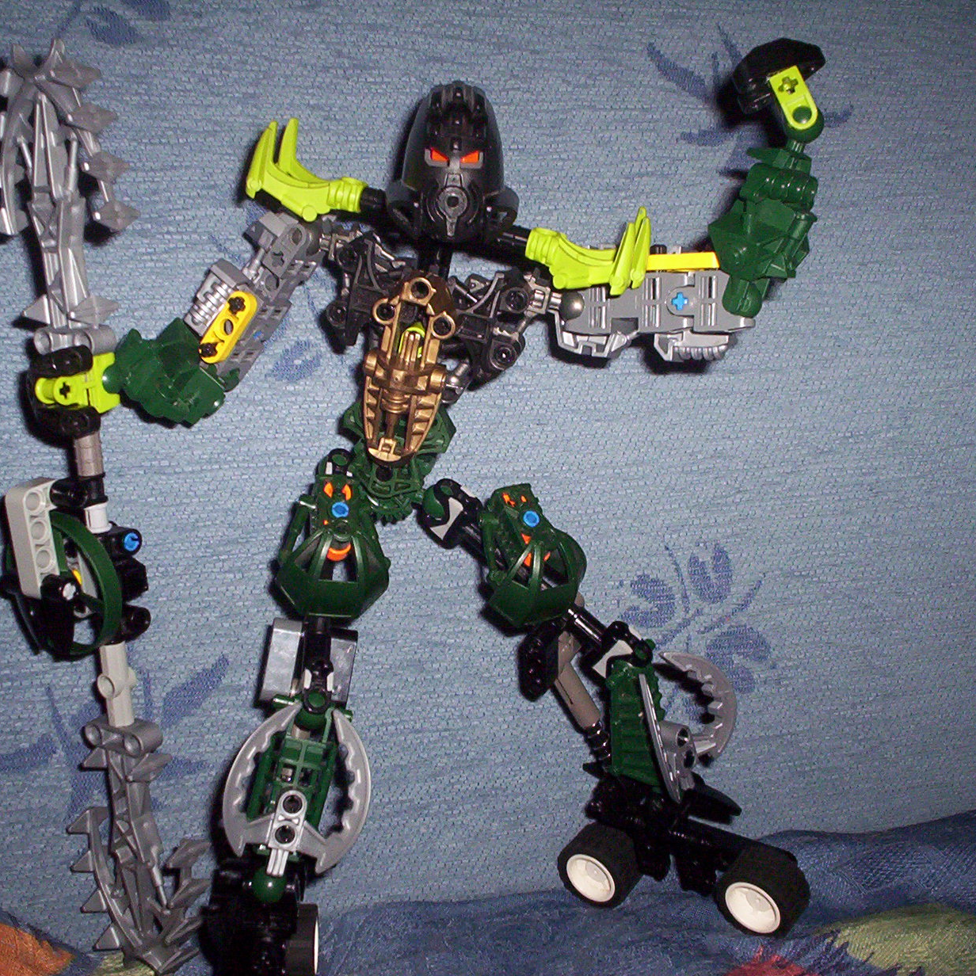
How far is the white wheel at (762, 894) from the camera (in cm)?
42.7
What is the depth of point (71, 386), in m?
0.384
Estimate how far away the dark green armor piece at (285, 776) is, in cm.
41.3
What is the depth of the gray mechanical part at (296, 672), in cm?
40.0
